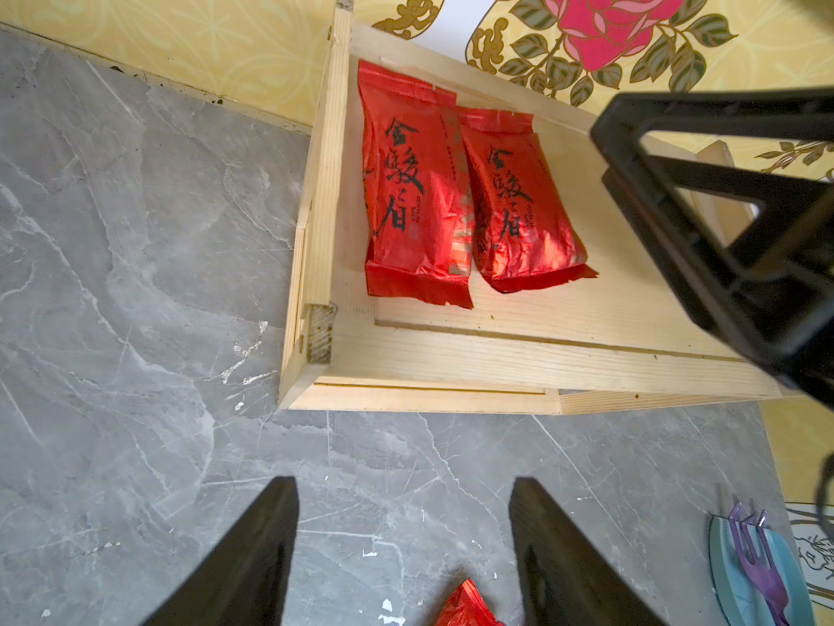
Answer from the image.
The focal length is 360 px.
Need to align with the red bag at (415, 162): what's my horizontal and vertical correction (centimetres)?
Right 0.7 cm / up 6.5 cm.
how far do the fingers have to go forward to get to the red bag at (415, 162)
[centimetres]
About 9.7 cm.
